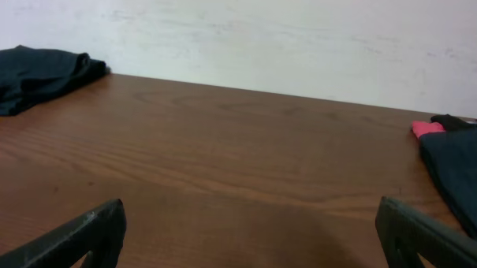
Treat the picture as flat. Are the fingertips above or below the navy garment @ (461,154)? Below
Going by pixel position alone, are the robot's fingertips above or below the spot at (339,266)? Above
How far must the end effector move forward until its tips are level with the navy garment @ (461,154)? 25.1 cm
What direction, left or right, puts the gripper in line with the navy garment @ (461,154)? Right
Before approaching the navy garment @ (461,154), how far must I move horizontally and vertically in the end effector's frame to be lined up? 31.2 cm right / 12.2 cm down
